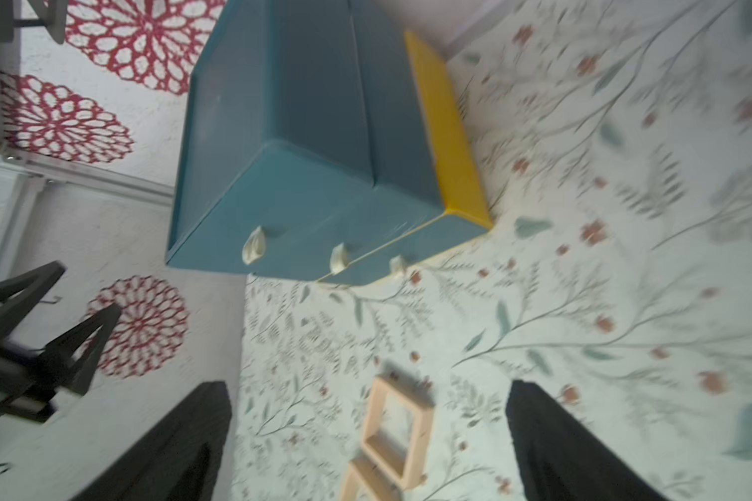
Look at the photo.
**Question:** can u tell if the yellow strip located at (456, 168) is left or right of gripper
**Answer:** right

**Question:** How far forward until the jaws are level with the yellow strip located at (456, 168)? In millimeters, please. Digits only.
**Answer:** 219

